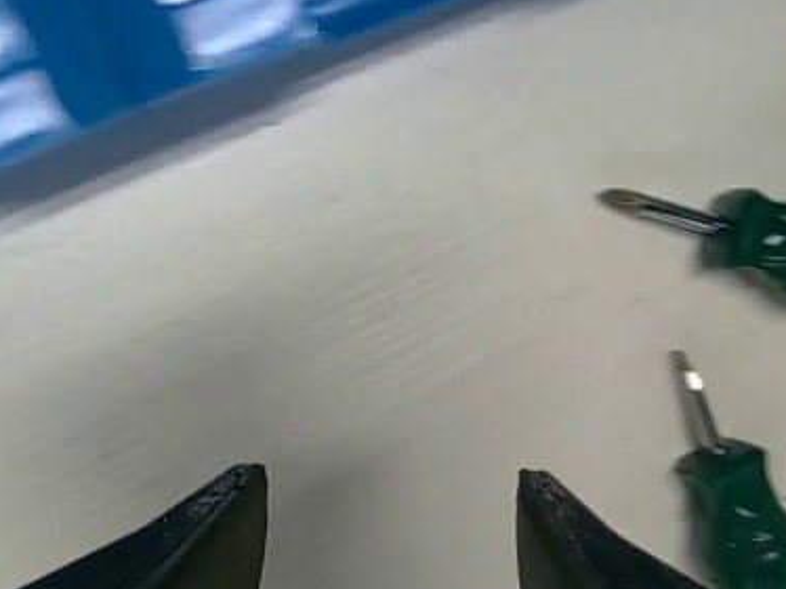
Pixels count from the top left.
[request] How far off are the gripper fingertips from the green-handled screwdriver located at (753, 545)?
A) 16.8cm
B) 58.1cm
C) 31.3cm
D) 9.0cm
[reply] A
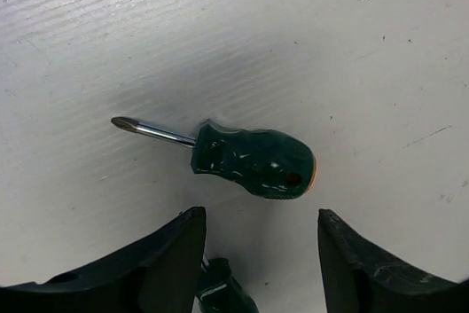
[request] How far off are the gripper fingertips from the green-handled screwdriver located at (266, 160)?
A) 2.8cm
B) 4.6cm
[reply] A
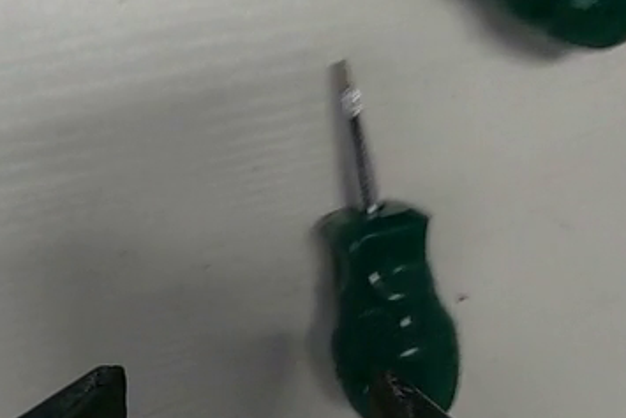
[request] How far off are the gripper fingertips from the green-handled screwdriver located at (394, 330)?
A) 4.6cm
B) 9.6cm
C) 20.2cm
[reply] A
